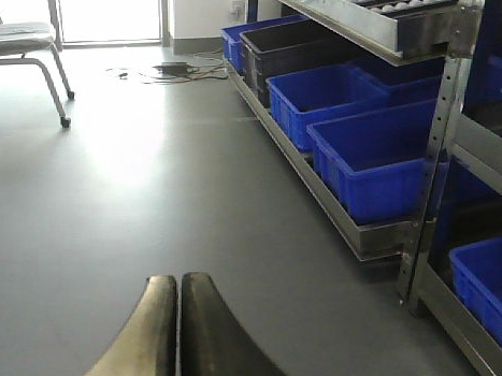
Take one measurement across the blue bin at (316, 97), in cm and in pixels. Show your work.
Physical size ≈ 35.8 cm
Opposite edges: (277, 121), (360, 72)
Size in the image = √((360 - 277)² + (121 - 72)²) = 96 px
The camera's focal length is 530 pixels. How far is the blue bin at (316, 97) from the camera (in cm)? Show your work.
Distance = focal length · physical size / size in the image = 530 · 35.8 / 96 = 197.6 cm
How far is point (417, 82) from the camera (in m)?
1.81
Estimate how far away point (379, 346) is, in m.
1.35
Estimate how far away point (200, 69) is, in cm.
357.3
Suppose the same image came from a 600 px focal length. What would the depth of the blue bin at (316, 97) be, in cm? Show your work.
Distance = focal length · physical size / size in the image = 600 · 35.8 / 96 = 223.8 cm
